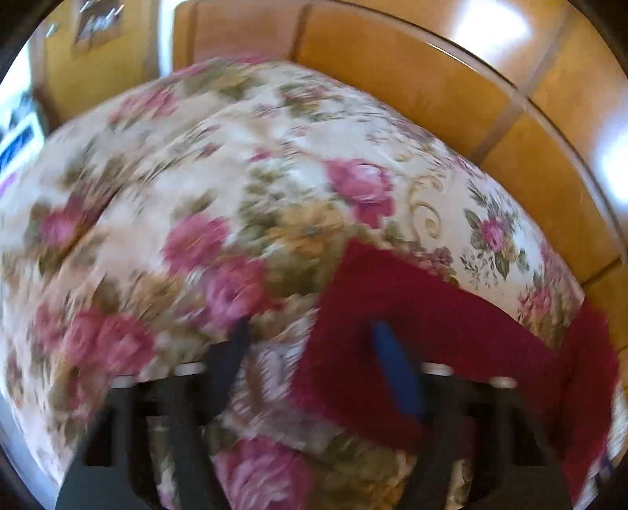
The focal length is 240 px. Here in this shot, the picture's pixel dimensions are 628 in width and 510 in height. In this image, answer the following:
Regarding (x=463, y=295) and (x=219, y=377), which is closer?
(x=219, y=377)

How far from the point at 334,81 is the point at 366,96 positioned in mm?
50

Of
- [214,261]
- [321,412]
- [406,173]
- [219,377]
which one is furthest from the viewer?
[406,173]

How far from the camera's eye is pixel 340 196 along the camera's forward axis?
0.163 meters

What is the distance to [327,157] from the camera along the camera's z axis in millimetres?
179

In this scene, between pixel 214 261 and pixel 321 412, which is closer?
pixel 321 412

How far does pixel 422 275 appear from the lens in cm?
13.9

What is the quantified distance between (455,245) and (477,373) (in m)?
0.100

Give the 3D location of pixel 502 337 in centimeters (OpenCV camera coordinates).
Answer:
(13.0, 5.3, 12.4)

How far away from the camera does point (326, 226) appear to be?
0.150m

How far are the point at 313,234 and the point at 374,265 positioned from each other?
0.133 ft

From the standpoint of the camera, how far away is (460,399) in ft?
0.186

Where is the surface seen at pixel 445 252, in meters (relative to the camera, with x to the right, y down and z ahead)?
(0.098, -0.008, 0.163)

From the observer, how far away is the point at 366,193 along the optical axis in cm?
17.1

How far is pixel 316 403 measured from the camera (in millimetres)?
99

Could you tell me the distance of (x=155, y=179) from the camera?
5.43 inches

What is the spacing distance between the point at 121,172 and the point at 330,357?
19.5cm

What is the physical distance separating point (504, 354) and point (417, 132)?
271 mm

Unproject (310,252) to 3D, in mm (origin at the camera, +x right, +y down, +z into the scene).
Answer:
(-2, -6, 139)

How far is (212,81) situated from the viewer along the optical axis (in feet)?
0.622

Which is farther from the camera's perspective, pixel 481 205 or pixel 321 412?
pixel 481 205

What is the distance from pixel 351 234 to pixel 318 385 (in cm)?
9.2

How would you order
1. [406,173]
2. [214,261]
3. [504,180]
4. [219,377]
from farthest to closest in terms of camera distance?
[504,180] → [406,173] → [214,261] → [219,377]
